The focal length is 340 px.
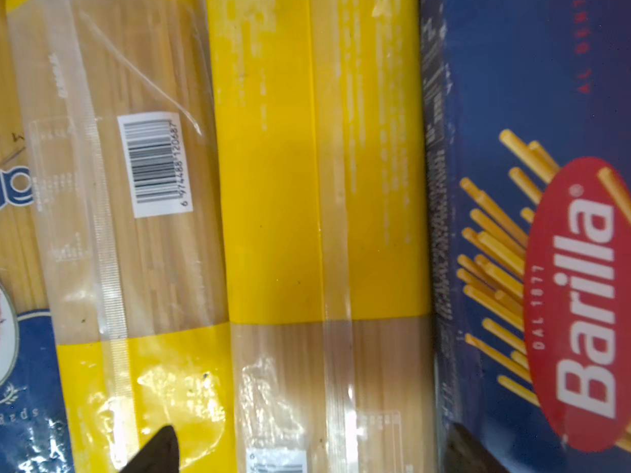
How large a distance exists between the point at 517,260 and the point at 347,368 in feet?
0.230

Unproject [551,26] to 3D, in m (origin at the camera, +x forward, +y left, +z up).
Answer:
(0.109, -0.072, 0.060)

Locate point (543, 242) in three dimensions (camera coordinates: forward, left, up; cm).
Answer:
(10.8, -7.0, -0.2)

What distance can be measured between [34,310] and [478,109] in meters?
0.205

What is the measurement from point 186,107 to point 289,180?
0.054 metres

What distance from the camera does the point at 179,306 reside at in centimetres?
14.1

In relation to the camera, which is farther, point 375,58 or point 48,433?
point 48,433

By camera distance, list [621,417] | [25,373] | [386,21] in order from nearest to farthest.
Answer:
[621,417], [386,21], [25,373]

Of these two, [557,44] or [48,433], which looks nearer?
[557,44]

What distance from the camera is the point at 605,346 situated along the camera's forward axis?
0.105 metres

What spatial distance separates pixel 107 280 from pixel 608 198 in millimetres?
178

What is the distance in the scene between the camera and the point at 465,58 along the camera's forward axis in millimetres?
115

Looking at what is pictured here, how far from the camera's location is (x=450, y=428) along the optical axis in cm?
9.1

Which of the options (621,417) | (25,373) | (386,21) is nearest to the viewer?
(621,417)

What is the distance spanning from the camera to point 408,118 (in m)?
0.133

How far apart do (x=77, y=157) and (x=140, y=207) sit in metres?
0.031

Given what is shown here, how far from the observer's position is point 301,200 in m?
0.133

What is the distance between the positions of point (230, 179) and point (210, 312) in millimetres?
54

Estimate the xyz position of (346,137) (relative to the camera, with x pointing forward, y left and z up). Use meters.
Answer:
(0.132, -0.011, 0.035)

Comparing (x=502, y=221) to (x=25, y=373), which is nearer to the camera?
(x=502, y=221)

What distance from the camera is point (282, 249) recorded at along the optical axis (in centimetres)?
13.4

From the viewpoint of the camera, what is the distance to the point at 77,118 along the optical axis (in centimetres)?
13.6

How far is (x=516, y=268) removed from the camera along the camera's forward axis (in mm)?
111
